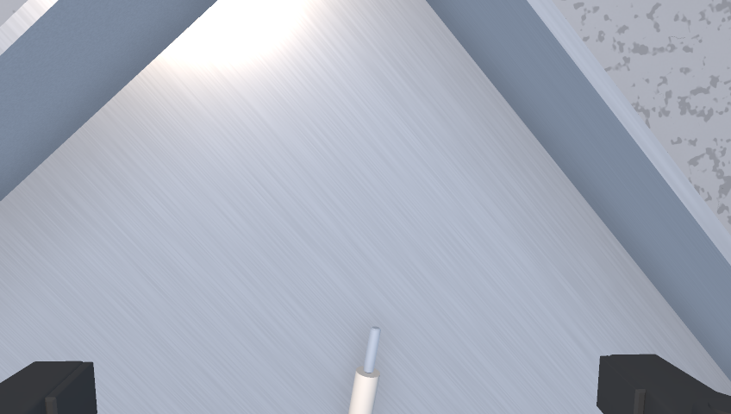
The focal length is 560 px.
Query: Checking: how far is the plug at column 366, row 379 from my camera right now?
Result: Somewhere near 21.2 cm.
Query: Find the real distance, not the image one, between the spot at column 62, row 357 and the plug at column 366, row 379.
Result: About 11.8 cm apart.
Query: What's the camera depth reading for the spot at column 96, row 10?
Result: About 13.9 cm.
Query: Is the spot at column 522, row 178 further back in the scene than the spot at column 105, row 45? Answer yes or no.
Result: yes
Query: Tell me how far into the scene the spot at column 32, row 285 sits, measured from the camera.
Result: 21.2 cm, roughly.
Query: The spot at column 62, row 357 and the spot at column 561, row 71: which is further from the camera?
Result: The spot at column 62, row 357 is farther.
